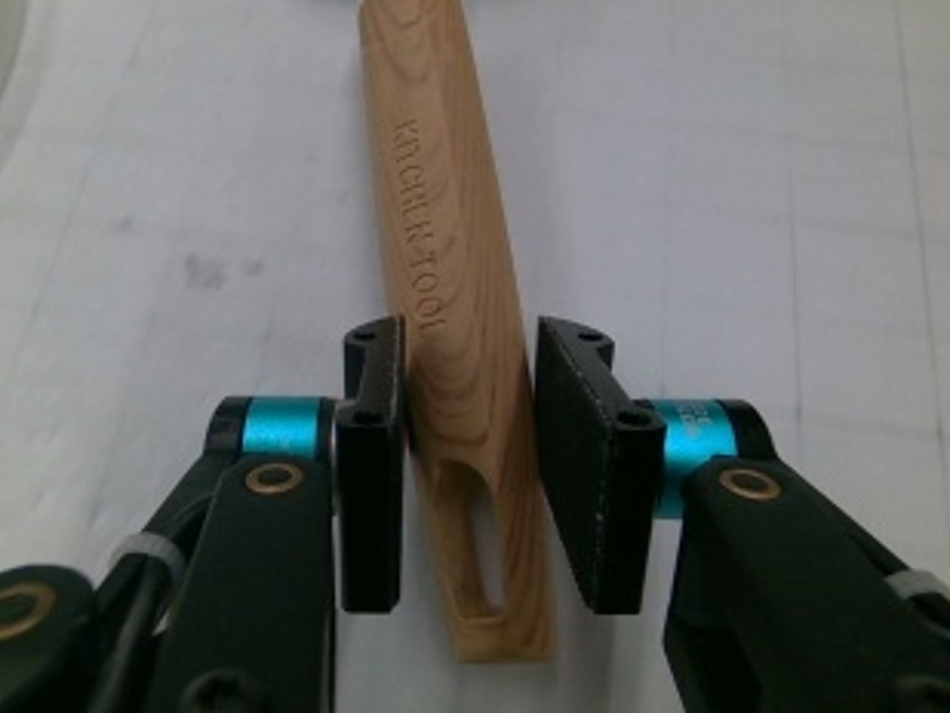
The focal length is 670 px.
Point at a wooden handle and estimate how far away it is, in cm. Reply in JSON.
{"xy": [447, 259], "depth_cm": 9.5}
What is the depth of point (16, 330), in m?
0.130
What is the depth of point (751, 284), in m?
0.126
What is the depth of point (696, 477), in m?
0.067
